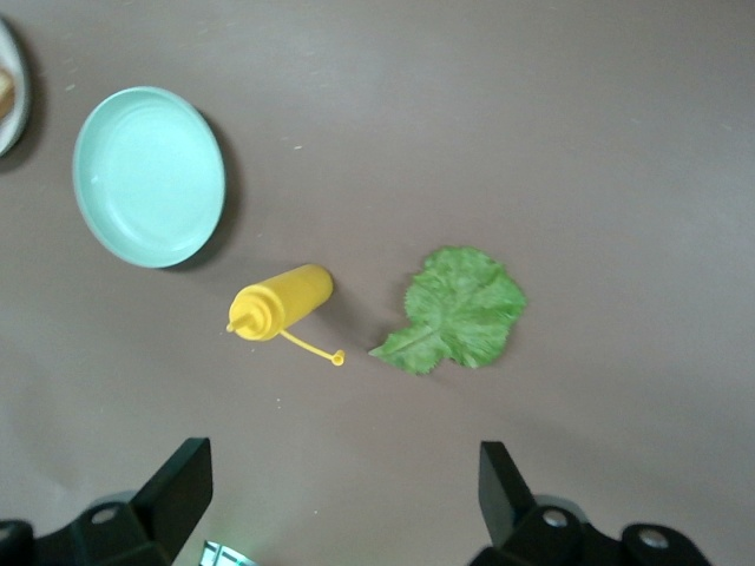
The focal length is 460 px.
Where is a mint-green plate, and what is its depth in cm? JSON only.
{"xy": [148, 159], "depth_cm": 53.3}
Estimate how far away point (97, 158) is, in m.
0.543
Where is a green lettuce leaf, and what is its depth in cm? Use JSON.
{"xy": [463, 303], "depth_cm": 46.4}
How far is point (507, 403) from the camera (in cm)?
48.4
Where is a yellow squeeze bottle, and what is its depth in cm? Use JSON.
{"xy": [266, 307], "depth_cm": 36.7}
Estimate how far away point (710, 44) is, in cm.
38.6
